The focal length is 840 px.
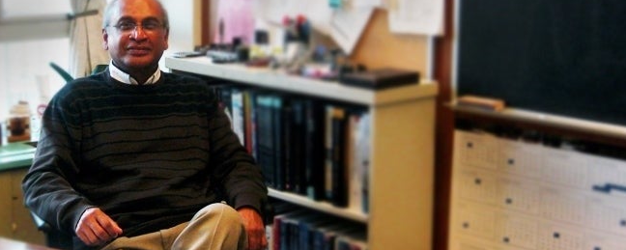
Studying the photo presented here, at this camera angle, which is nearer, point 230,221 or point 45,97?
point 230,221

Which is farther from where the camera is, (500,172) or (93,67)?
(93,67)

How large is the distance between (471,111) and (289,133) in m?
0.43

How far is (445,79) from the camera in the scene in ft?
6.29

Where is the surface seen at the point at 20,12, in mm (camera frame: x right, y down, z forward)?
(-809, -313, 2332)

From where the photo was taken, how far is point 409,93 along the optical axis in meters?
1.85

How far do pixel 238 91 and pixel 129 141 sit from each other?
0.30 m

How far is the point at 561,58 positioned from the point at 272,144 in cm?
71

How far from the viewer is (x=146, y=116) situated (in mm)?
2067

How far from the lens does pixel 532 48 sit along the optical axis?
70.2 inches

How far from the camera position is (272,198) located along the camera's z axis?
2142 mm

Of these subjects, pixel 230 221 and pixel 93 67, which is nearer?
pixel 230 221

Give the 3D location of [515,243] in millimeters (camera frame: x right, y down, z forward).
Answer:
(460, 270, 1916)

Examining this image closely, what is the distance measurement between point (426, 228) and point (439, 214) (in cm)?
5

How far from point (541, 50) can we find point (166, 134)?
0.91 meters

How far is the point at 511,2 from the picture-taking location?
1798 millimetres

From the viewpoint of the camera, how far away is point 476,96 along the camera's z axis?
6.17 feet

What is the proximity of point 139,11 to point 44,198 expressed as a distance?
0.49m

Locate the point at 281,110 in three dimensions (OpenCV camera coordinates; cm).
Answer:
(-7, -3, 200)

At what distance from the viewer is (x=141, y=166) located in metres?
2.04

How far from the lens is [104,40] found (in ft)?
6.87
